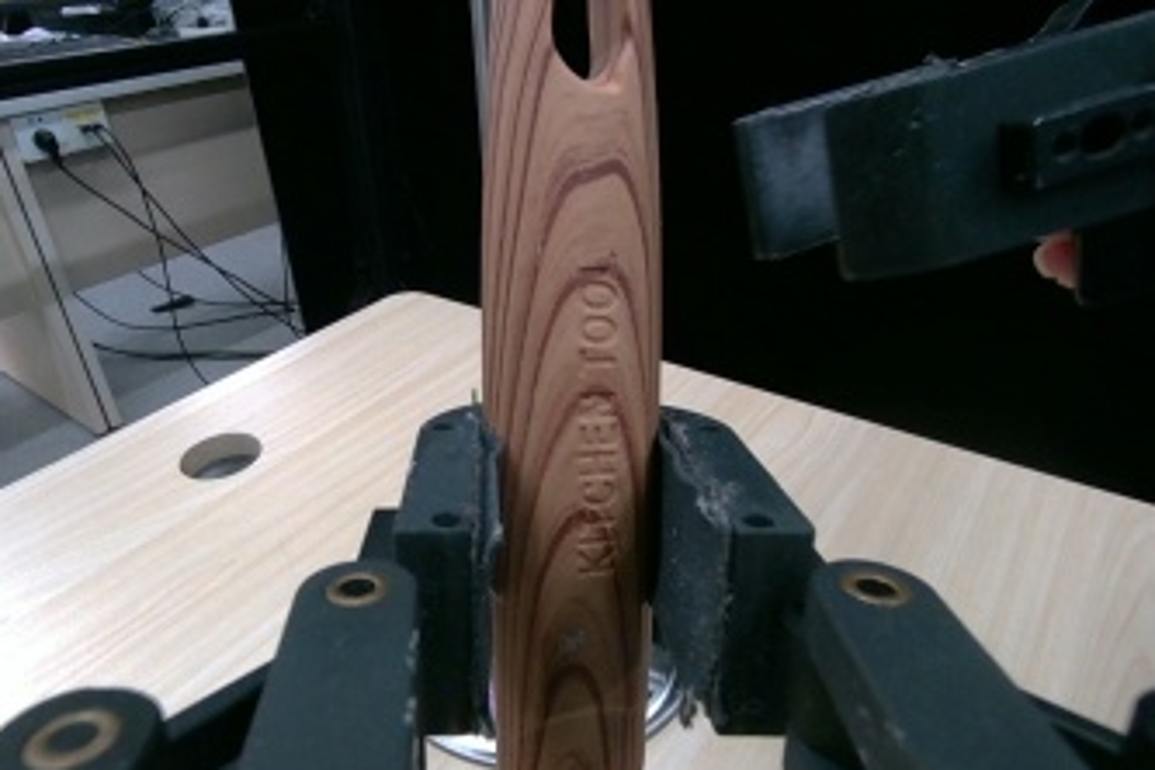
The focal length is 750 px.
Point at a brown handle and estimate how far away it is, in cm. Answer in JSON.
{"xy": [574, 251], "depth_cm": 7.9}
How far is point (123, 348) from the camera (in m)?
1.900
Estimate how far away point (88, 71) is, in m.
1.170
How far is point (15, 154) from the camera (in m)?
1.295
